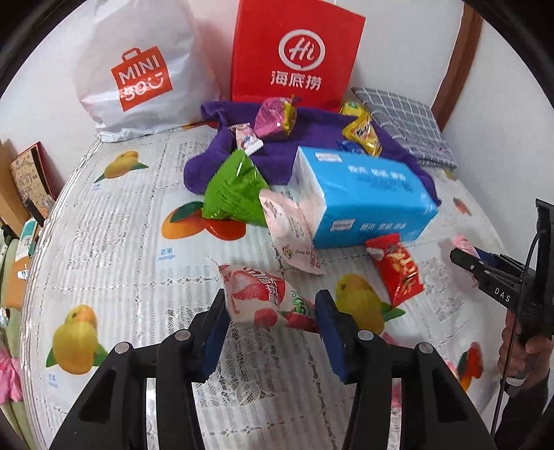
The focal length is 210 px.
> How far does the camera sit from the spot at pixel column 313, row 253?
A. 11.0 centimetres
B. 17.8 centimetres
C. 29.0 centimetres
B
> I'm wondering how far the spot at pixel column 380, row 124 is from the spot at pixel column 354, row 281.
A. 17.7 centimetres
B. 38.0 centimetres
B
> Which is nearer in depth, the spot at pixel column 440, row 171 or the spot at pixel column 433, row 243?
A. the spot at pixel column 433, row 243
B. the spot at pixel column 440, row 171
A
> Is the spot at pixel column 380, row 124 farther from the camera than the spot at pixel column 354, row 281, or is it the other way around?
A. the spot at pixel column 380, row 124
B. the spot at pixel column 354, row 281
A
> How far is the spot at pixel column 440, row 171 to the spot at pixel column 132, row 120?
A. 111.9 centimetres
B. 68.6 centimetres
C. 298.2 centimetres
D. 182.7 centimetres
B
> How far are the spot at pixel column 277, row 336 and the spot at pixel column 433, row 243 from each other?
A. 24.3 centimetres
B. 7.8 centimetres
C. 13.8 centimetres
A
> I want the one farther from the camera, the spot at pixel column 132, row 120 or the spot at pixel column 277, row 336.
A. the spot at pixel column 132, row 120
B. the spot at pixel column 277, row 336
A
